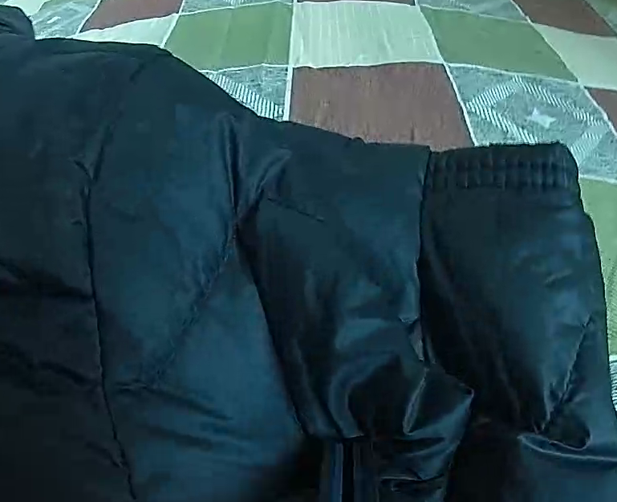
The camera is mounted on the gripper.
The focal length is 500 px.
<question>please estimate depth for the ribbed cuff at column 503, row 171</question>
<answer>about 13.3 centimeters</answer>
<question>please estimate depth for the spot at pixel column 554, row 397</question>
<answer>about 10.4 centimeters</answer>
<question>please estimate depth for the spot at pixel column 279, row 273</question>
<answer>about 11.8 centimeters</answer>
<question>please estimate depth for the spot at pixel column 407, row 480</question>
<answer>about 10.1 centimeters</answer>
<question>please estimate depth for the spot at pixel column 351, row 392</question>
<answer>about 11.1 centimeters</answer>
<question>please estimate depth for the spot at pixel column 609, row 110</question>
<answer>about 22.8 centimeters</answer>
